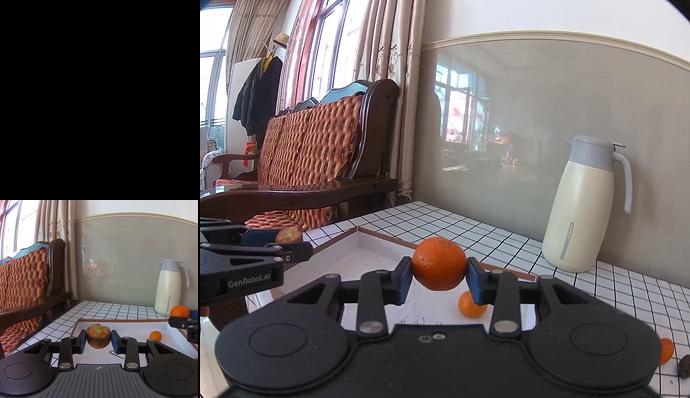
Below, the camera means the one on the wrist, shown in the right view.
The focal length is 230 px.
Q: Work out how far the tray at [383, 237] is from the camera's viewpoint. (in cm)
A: 40.3 cm.
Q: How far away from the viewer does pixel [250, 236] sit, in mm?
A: 159 mm.
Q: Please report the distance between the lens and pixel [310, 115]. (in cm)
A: 92.9 cm.
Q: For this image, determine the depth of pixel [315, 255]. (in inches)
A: 12.8 in.
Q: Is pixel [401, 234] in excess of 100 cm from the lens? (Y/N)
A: N.
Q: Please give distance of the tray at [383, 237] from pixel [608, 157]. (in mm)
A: 451 mm.
